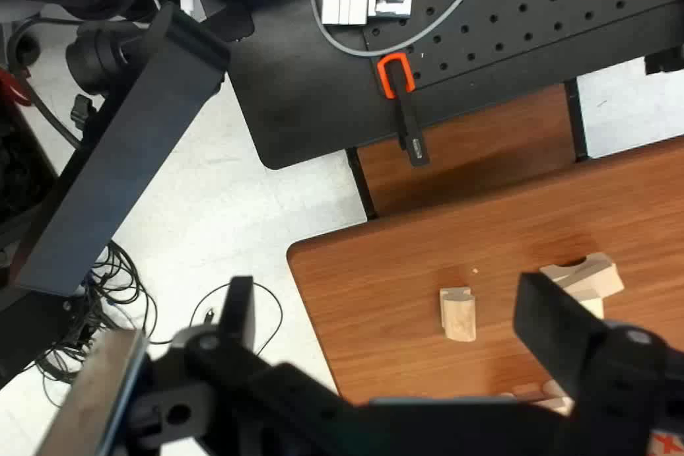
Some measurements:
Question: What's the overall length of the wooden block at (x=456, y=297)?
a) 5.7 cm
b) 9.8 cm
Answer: a

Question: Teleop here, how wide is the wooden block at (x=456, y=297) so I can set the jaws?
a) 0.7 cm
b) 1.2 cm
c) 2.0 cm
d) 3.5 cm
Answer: d

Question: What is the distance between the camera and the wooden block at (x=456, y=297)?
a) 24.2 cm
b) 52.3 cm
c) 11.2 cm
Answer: b

